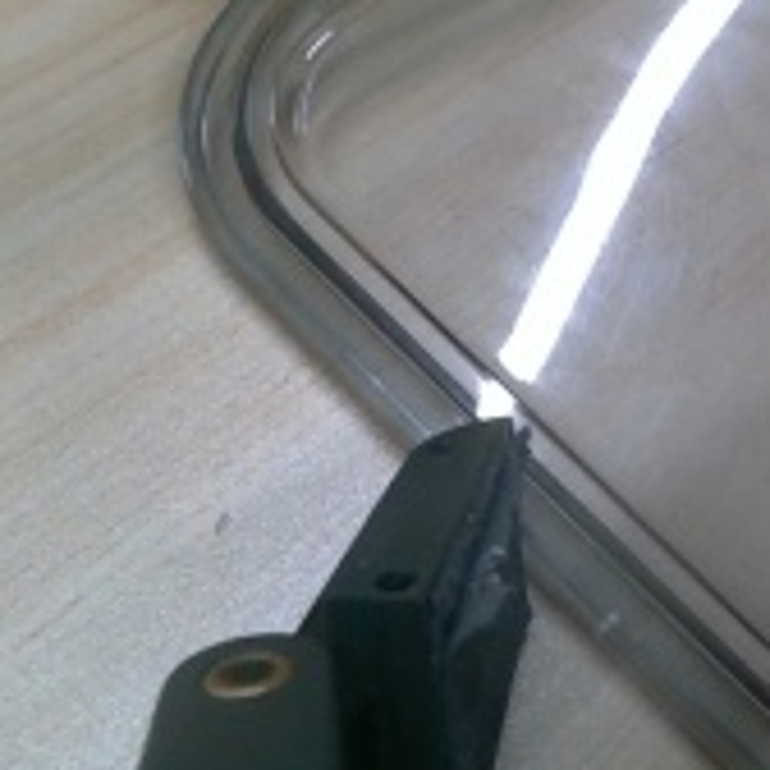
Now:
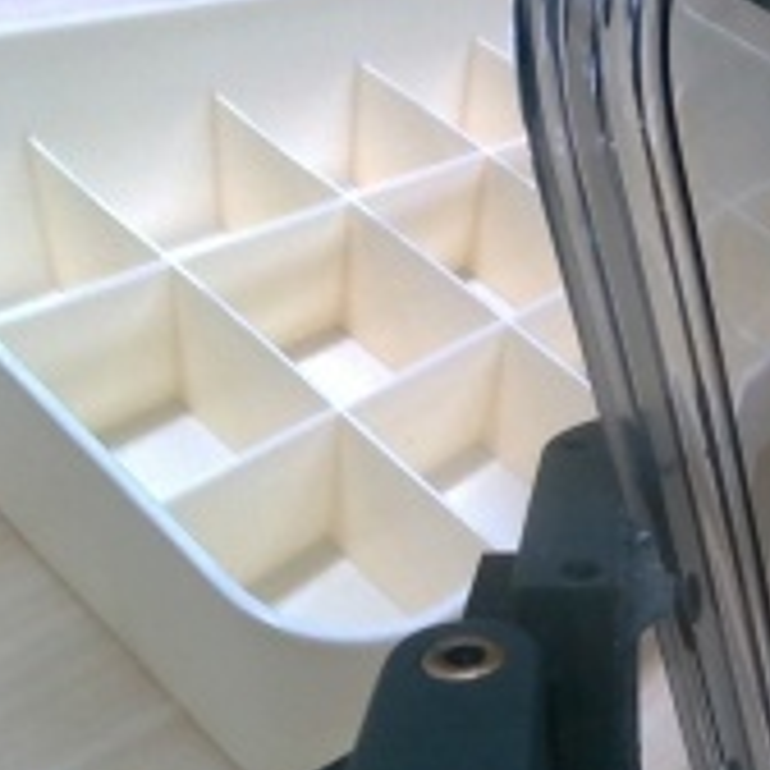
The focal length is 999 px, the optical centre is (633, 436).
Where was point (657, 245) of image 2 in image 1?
moved
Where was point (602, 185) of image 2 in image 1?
moved
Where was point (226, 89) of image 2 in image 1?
out of view
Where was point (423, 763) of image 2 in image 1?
on the gripper
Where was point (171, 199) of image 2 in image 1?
out of view
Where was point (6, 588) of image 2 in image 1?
out of view
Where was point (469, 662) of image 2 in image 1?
on the gripper
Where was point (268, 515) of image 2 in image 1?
out of view
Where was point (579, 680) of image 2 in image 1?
on the gripper
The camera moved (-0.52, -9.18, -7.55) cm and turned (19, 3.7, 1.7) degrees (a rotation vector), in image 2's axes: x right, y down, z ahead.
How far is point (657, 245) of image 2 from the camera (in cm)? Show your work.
Same point in image 1: it moved, so can't triangulate
Depth by eye ~ 7.8 cm
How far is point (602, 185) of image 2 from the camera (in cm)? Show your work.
Same point in image 1: it moved, so can't triangulate
Depth by eye ~ 7.8 cm
